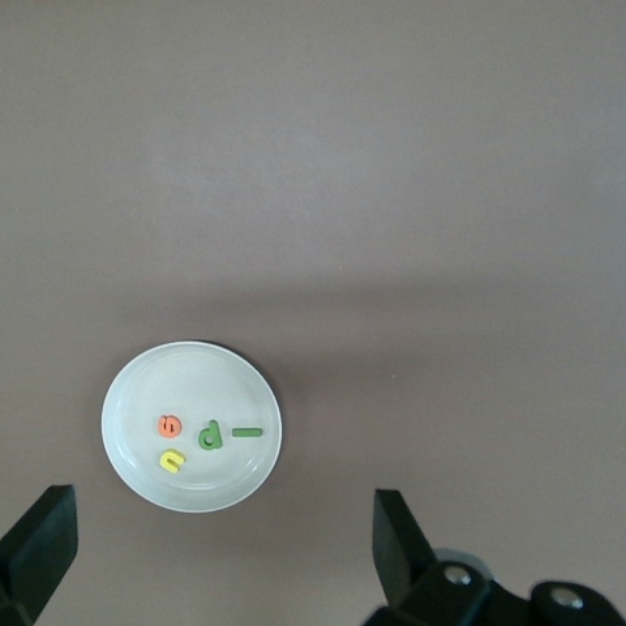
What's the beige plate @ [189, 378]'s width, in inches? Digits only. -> 7.8
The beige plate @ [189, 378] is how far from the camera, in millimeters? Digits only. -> 563
